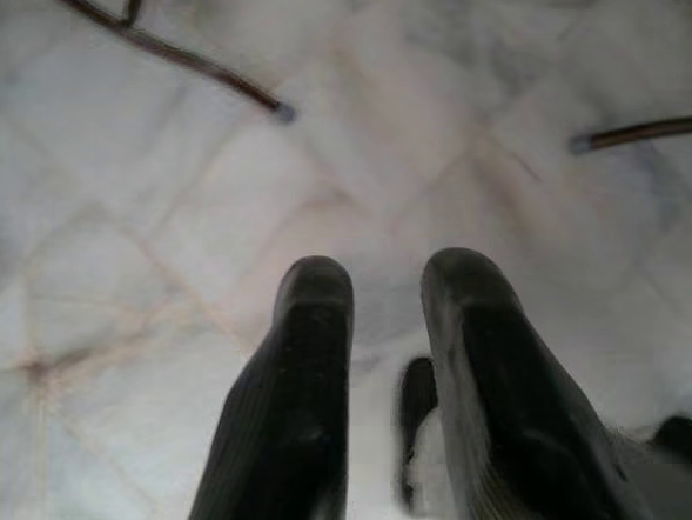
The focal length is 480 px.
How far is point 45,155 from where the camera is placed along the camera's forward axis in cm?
79.7

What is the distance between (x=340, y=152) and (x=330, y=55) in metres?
0.178

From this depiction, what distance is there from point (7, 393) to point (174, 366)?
24.2cm

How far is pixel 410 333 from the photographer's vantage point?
0.636 m

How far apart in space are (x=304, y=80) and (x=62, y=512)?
2.252 feet

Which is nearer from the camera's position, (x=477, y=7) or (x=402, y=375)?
(x=402, y=375)

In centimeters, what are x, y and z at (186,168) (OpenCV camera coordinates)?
(-23.6, -13.5, 71.7)

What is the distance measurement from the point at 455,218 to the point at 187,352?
40.7 cm

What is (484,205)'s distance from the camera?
0.658 meters

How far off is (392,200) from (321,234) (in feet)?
0.360

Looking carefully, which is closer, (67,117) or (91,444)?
(91,444)

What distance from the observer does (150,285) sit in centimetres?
68.4

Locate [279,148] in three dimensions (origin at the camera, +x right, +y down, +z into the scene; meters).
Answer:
(-0.097, -0.162, 0.702)

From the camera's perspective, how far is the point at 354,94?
2.371ft

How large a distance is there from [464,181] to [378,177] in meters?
0.120

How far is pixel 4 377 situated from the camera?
2.247 ft

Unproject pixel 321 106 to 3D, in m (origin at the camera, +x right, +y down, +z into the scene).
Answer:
(-0.037, -0.229, 0.718)

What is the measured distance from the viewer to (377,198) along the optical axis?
26.42 inches

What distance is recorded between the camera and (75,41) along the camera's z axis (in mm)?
841

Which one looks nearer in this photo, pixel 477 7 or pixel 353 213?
pixel 353 213

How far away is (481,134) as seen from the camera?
0.697 m
